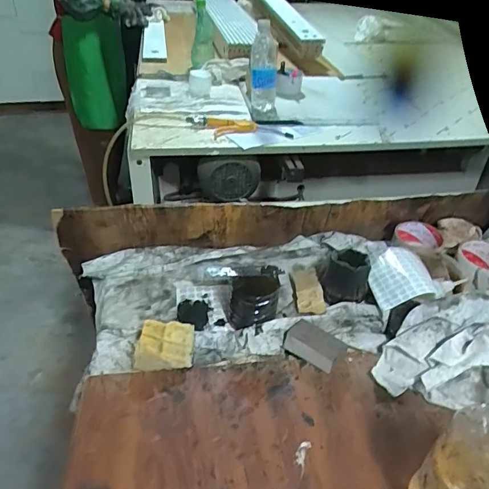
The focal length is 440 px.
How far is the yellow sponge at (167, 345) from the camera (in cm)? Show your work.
Endpoints: (134, 345), (193, 345)
True span ≈ 7.2 cm
Span in pixels = 193 - 134 = 59 px
Distance from the camera = focal length · true span / span in pixels = 440 · 7.2 / 59 = 53.7 cm
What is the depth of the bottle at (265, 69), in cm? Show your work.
Endpoints: (264, 18), (262, 118)
True span ≈ 23.5 cm
Span in pixels = √((264 - 262)² + (118 - 18)²) = 100 px
Distance from the camera = focal length · true span / span in pixels = 440 · 23.5 / 100 = 103.4 cm
